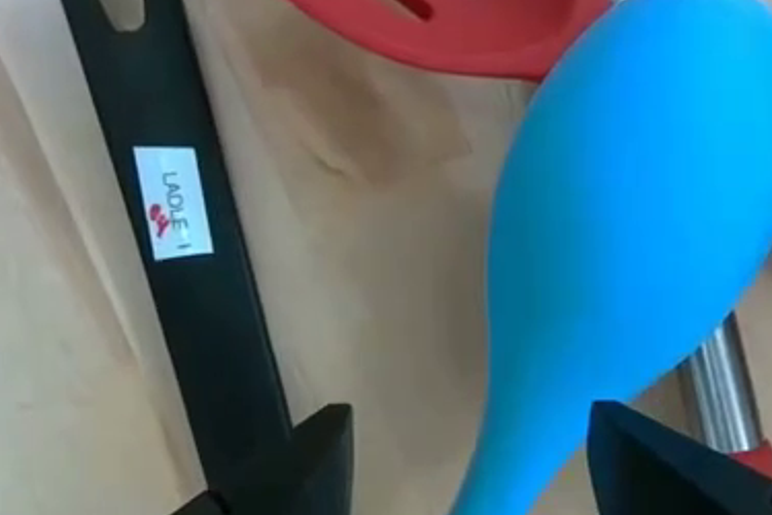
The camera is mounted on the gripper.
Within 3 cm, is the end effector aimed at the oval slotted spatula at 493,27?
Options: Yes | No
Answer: No
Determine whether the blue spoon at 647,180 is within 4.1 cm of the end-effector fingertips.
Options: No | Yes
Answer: No
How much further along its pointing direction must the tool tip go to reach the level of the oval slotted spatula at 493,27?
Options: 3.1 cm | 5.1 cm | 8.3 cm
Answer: 5.1 cm
